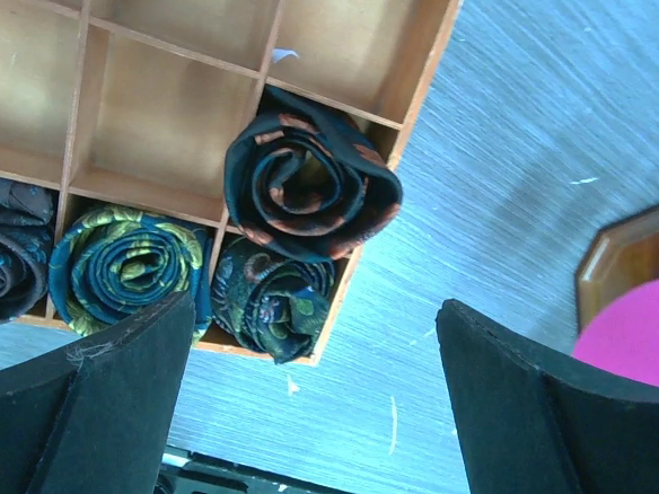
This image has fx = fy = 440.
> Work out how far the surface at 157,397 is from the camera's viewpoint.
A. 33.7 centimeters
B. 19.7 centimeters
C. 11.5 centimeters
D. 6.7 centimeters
C
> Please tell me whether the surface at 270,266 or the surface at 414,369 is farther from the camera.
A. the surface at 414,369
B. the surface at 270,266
A
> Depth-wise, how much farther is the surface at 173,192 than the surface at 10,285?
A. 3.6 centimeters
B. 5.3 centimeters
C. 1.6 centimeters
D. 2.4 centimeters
B
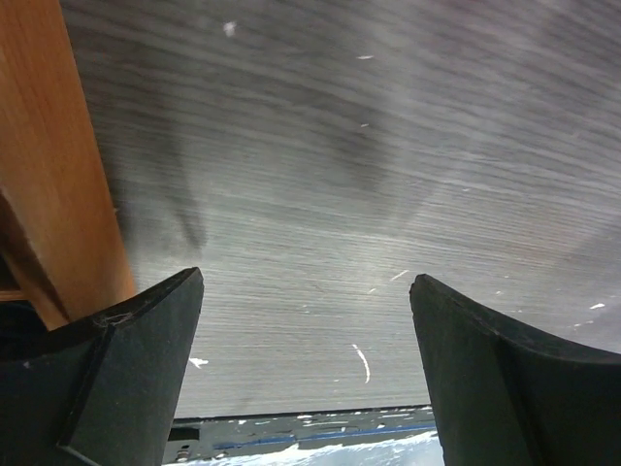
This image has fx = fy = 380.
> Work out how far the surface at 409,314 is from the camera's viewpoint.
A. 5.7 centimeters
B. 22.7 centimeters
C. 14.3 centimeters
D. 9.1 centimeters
B
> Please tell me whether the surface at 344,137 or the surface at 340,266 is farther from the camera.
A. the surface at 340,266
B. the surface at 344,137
A
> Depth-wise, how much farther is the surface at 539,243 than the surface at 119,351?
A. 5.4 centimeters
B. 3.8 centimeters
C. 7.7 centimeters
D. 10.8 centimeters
D
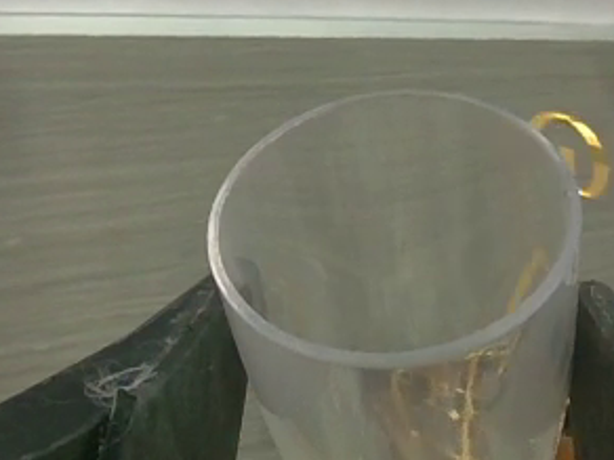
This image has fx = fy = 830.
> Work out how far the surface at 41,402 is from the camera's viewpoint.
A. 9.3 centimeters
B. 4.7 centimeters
A
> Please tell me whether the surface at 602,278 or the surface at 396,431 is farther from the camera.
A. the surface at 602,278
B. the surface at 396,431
A
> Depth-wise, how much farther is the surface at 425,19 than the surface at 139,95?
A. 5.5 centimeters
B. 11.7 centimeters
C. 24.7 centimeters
B
